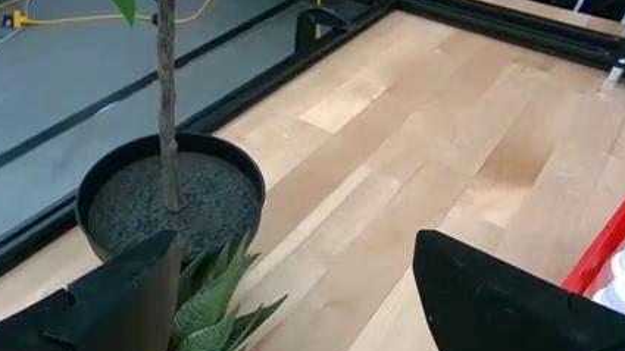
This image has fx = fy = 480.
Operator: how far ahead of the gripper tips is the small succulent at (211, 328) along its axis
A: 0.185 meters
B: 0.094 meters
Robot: B
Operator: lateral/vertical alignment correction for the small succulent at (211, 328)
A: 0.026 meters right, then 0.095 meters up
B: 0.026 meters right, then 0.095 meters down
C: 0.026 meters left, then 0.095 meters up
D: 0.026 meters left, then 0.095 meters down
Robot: D
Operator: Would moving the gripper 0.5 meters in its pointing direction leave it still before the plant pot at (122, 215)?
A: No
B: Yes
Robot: A
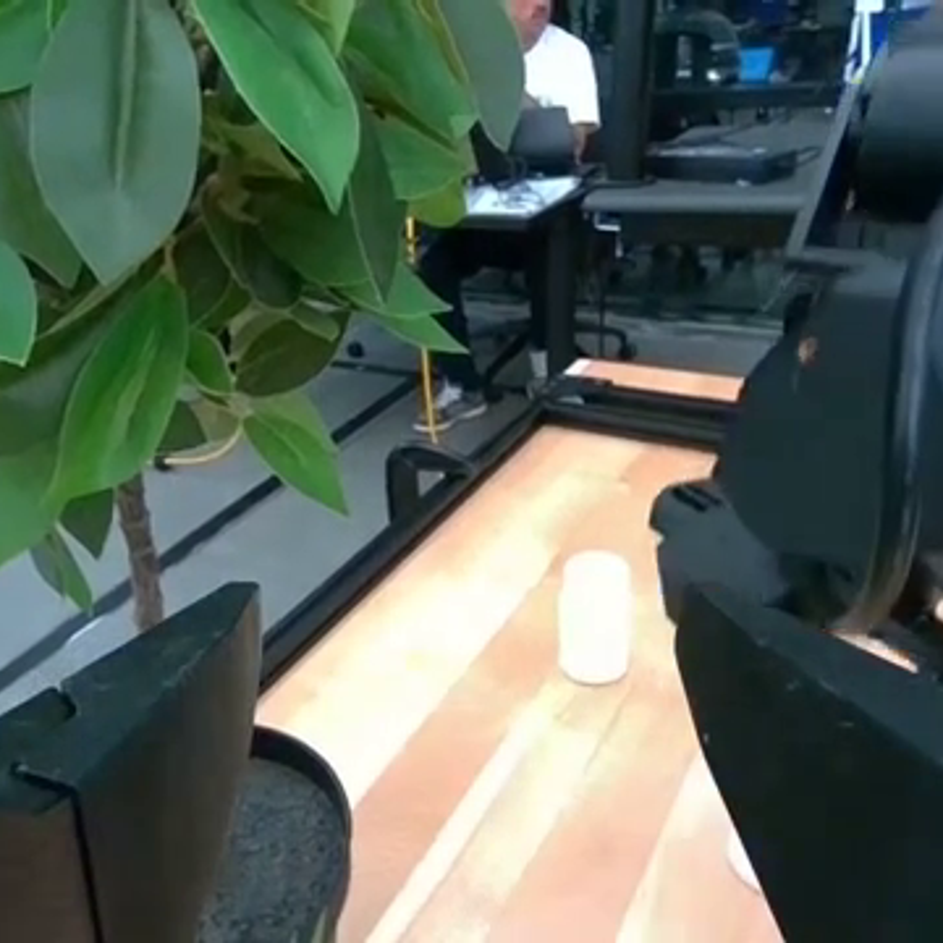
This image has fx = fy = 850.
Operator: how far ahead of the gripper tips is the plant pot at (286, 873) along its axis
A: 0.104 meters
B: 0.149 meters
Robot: B
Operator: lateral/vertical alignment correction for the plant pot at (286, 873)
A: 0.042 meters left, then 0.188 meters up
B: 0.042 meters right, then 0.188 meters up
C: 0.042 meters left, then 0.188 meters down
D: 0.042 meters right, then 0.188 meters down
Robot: C
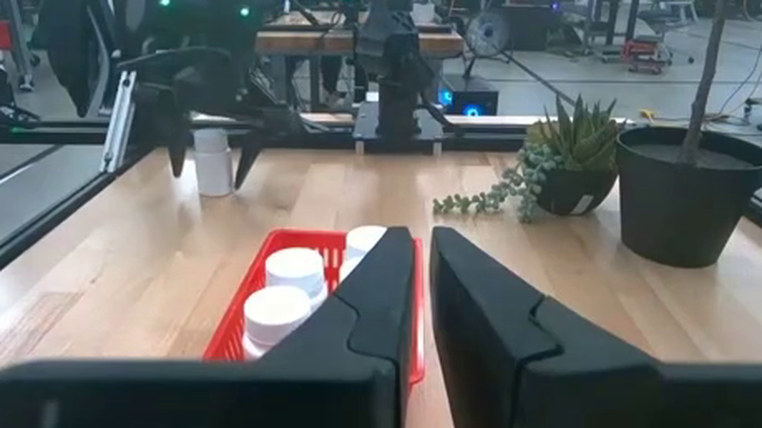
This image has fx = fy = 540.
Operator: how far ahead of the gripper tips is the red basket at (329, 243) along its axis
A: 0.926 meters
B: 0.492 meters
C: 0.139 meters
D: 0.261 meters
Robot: D
